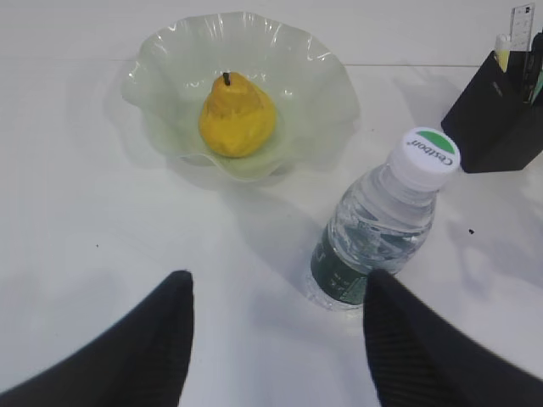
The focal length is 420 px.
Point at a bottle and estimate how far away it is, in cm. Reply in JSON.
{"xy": [381, 224], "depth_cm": 24.3}
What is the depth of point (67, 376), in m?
0.070
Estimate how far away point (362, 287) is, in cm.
28.8
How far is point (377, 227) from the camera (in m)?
0.244
